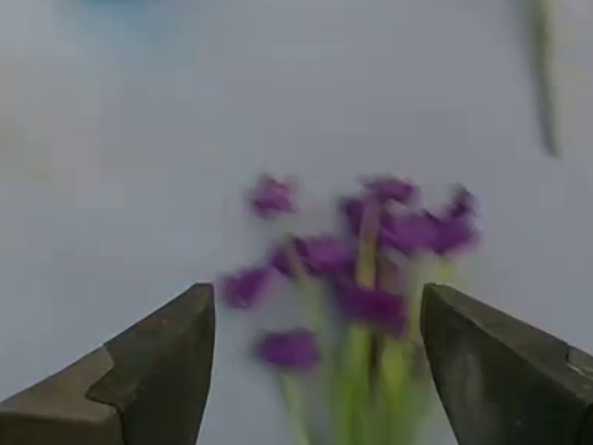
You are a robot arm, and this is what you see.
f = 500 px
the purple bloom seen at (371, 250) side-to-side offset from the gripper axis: 0.040 m to the right.
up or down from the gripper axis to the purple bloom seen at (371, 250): Down.
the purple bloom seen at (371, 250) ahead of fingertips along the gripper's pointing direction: 0.143 m.
